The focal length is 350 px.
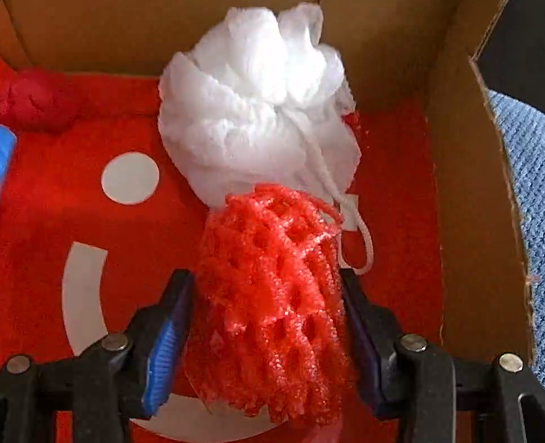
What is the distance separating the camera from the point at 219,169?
13.3 cm

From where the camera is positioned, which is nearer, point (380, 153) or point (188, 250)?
point (188, 250)

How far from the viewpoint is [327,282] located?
0.10 m

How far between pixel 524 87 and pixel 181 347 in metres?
1.02

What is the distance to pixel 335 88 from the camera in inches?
5.18

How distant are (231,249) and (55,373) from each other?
6.3cm

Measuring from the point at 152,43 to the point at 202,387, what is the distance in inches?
7.17

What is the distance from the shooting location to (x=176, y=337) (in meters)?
0.09

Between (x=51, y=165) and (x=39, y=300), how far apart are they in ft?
0.26

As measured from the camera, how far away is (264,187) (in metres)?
0.11

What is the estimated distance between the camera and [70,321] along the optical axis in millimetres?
132

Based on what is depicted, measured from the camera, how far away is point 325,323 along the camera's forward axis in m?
0.09

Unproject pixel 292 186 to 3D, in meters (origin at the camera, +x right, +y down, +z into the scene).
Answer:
(0.008, -0.014, 0.139)

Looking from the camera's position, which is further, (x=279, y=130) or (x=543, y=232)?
(x=543, y=232)

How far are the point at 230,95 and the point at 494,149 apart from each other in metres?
0.10

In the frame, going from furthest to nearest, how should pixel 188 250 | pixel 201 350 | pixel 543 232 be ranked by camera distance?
pixel 543 232 > pixel 188 250 > pixel 201 350

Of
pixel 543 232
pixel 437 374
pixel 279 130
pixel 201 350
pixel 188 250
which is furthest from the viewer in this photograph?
pixel 543 232

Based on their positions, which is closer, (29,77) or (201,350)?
(201,350)

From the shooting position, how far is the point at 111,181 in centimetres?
16.6

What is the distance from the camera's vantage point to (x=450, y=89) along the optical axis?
0.14 meters

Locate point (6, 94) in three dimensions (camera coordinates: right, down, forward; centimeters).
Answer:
(-16.5, -7.5, 15.5)

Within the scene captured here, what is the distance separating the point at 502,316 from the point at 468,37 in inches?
4.68

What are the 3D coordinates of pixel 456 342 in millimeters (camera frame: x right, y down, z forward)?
(67, 46, 108)
